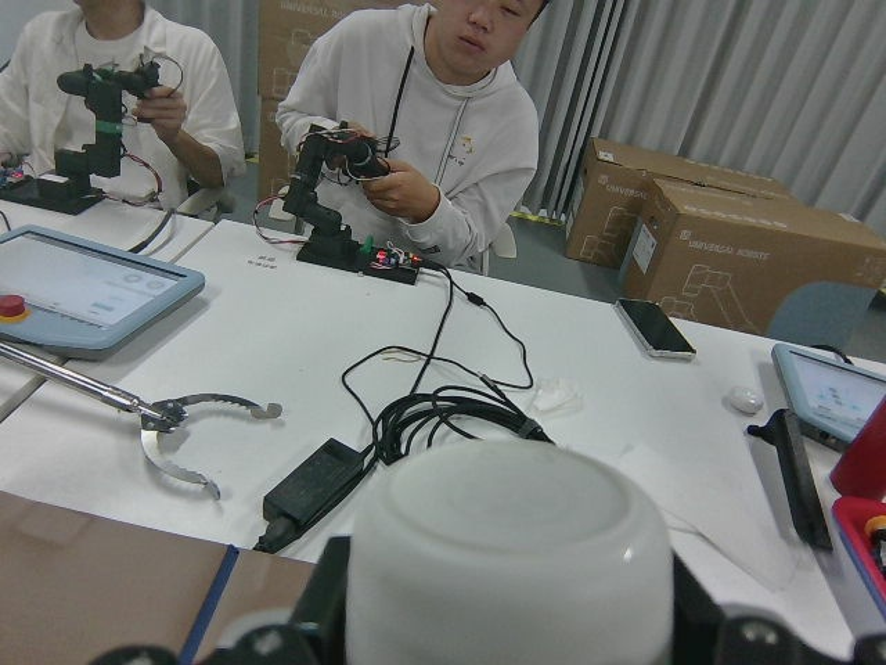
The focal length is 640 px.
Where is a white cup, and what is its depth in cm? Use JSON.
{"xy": [508, 553], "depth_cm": 10.1}
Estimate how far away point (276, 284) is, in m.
0.974
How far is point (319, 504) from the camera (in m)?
0.609
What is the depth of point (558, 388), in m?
0.873
